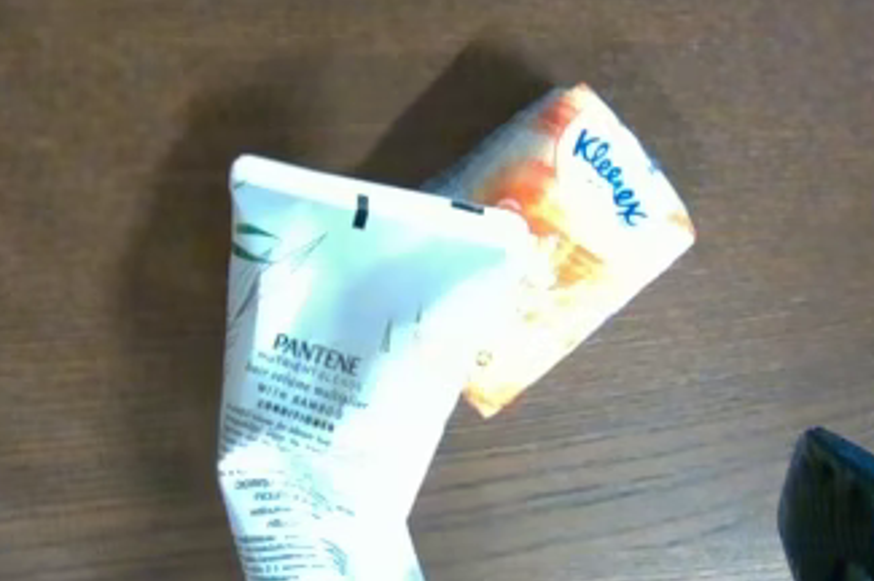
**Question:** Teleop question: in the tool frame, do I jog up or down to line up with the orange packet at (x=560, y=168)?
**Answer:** Down.

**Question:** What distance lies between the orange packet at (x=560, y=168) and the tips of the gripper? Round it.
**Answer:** About 0.14 metres.

